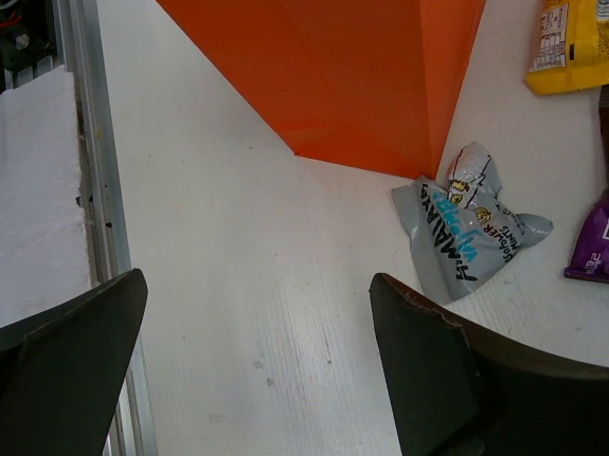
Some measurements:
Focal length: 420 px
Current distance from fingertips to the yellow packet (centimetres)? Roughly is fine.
26cm
